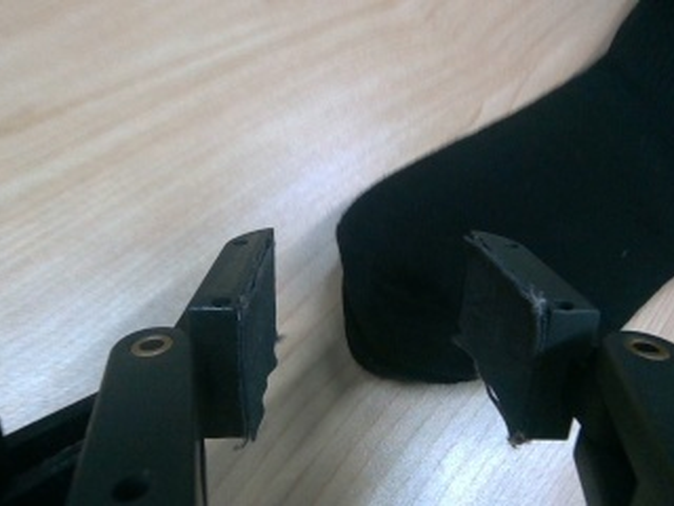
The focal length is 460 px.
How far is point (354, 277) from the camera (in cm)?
13.9
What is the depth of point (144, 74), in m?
0.165
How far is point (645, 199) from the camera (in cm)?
16.6
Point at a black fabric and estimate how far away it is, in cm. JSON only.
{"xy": [624, 171], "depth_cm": 16.9}
